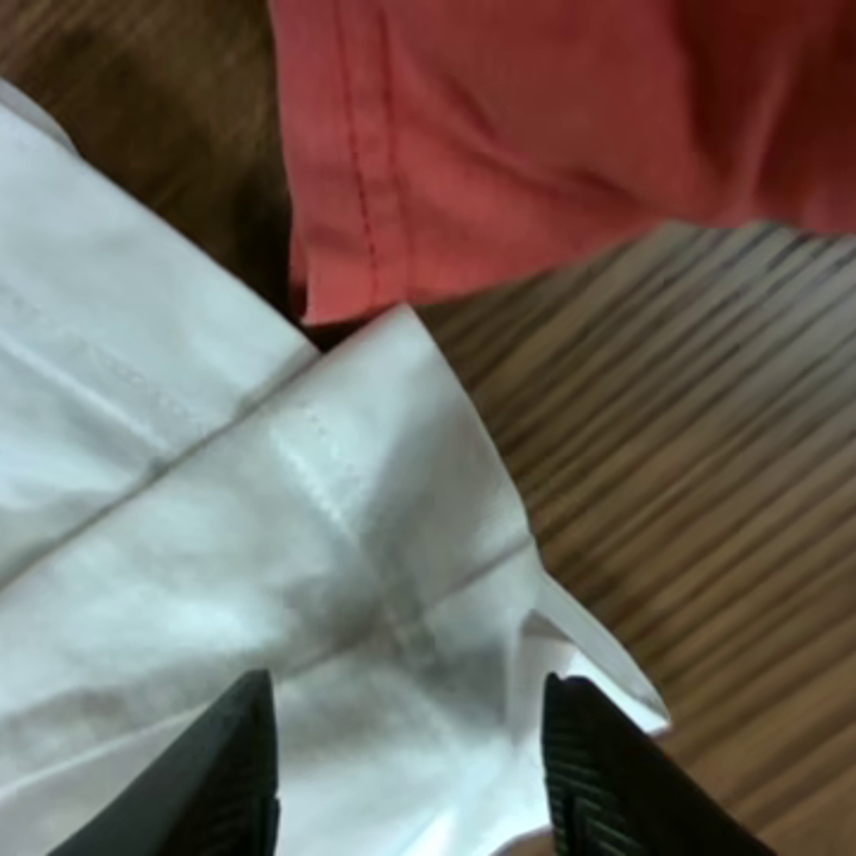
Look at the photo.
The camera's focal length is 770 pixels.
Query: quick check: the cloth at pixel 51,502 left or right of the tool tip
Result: left
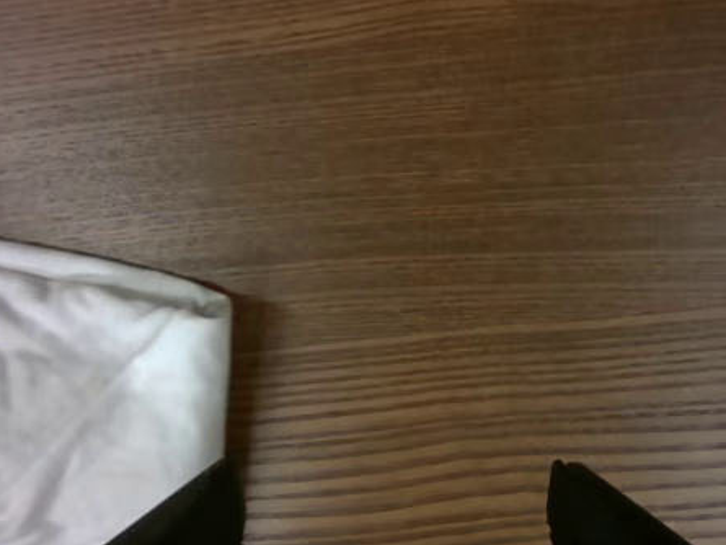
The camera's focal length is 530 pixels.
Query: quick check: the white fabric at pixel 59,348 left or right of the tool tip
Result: left
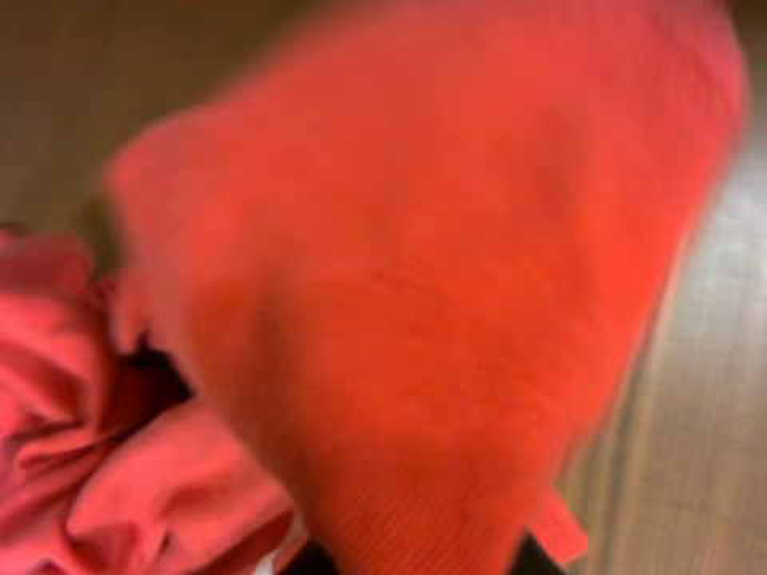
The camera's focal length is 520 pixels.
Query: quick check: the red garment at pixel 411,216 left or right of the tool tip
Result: left
